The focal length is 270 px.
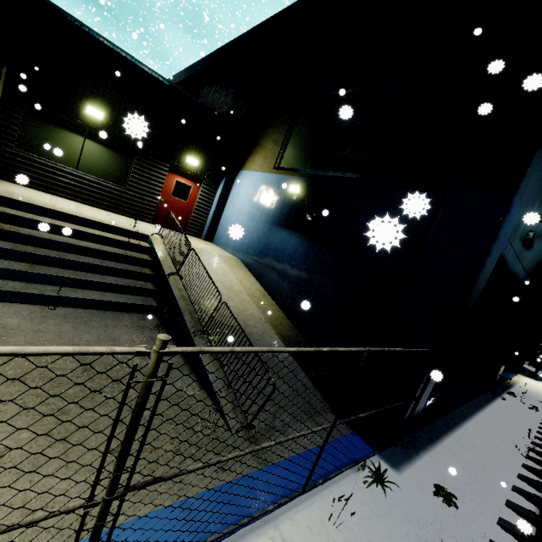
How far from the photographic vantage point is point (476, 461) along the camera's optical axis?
5863 millimetres

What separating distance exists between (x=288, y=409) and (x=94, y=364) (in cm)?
336

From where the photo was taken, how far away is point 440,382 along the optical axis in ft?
31.2

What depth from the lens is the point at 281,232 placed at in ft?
30.4

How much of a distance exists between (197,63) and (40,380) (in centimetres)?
1832

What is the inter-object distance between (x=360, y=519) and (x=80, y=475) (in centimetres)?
333

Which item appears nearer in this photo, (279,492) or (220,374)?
(279,492)

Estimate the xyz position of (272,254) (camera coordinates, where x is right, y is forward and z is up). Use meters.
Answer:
(0.04, 9.41, 0.57)

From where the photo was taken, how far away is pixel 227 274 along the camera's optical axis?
350 inches

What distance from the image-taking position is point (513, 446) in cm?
712

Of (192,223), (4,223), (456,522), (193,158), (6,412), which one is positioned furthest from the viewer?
(192,223)

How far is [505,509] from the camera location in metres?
4.52

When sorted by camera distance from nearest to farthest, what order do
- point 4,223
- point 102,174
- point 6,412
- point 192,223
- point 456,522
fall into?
point 6,412 < point 456,522 < point 4,223 < point 102,174 < point 192,223

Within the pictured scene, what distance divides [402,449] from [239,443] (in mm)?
3458

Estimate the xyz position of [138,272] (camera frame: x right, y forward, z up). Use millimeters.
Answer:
(-3519, 7195, -34)

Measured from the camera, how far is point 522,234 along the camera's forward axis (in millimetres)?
7863

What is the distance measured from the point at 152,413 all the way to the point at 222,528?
2.06 meters

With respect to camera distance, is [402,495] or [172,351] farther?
[402,495]

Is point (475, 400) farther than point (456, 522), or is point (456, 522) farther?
point (475, 400)

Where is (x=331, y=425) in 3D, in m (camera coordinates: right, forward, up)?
(0.73, 3.27, -1.86)

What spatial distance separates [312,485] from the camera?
3.57 m

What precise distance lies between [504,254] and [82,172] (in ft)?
43.4

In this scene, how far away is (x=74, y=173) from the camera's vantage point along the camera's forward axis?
355 inches
